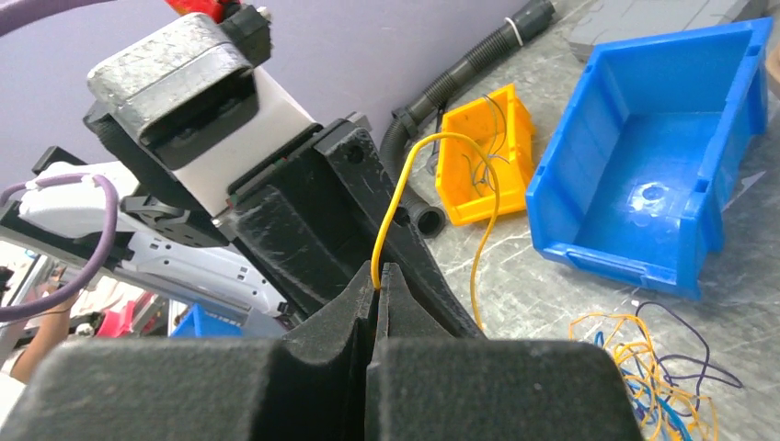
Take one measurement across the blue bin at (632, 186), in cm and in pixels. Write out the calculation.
Real span ≈ 25.1 cm
Edge pixels: (604, 276), (693, 30)
Apparent span = √((693 - 604)² + (276 - 30)²) = 262 px
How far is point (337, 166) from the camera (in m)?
0.156
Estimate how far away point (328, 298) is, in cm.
16.5
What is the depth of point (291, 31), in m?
0.661
